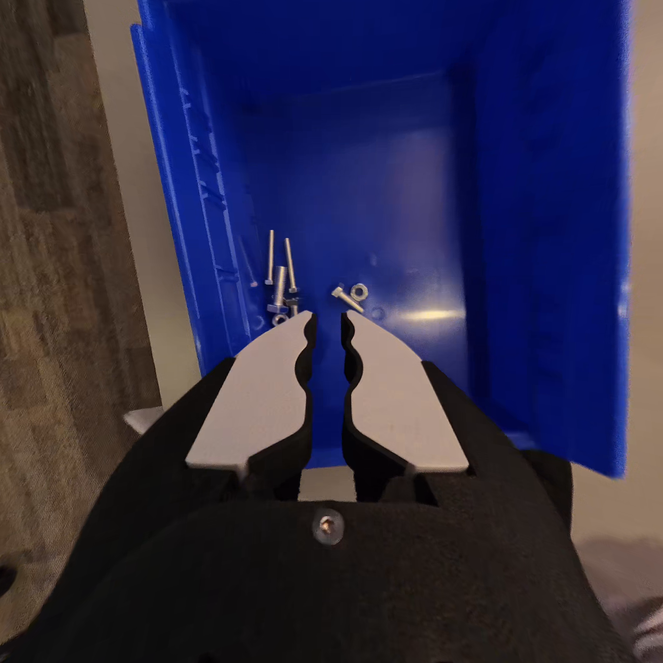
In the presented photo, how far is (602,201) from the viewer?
0.134m

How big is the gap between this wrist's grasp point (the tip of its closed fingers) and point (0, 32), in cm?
158.6

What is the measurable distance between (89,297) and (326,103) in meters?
1.162

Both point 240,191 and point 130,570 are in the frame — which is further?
point 240,191

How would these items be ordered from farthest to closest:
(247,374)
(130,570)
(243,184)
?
1. (243,184)
2. (247,374)
3. (130,570)

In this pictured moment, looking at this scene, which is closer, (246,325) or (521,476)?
(521,476)

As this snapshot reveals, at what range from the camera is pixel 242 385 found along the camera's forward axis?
0.276ft

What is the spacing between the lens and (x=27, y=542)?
3.833ft

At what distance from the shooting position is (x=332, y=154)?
0.725 feet

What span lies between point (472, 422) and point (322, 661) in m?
0.057

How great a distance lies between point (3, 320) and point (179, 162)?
1430 millimetres

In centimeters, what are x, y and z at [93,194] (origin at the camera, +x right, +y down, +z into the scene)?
(-80.4, -46.1, 93.9)

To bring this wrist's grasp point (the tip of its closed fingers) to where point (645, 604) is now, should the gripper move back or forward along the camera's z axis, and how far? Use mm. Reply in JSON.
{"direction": "forward", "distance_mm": 155}

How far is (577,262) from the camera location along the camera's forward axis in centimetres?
15.0

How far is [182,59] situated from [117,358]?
1.150 m

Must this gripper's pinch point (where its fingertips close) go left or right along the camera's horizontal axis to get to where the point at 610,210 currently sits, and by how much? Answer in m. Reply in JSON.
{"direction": "right", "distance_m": 0.133}

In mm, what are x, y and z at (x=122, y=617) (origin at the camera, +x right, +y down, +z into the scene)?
(-29, 40, 39)

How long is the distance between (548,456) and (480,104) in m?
0.284

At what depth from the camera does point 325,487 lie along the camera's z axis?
267 mm

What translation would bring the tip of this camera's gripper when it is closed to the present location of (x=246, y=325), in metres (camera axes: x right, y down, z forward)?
(-0.058, 0.004, 0.049)

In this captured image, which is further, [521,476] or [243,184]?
[243,184]

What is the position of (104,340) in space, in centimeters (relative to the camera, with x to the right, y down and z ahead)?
(-82.8, 3.5, 101.6)

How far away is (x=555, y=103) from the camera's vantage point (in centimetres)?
14.8

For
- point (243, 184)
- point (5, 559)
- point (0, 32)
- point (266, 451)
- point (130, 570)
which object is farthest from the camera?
point (5, 559)

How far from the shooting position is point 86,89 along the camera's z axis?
0.891 metres

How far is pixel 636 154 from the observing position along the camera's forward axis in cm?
21.4

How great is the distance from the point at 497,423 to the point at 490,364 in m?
0.051
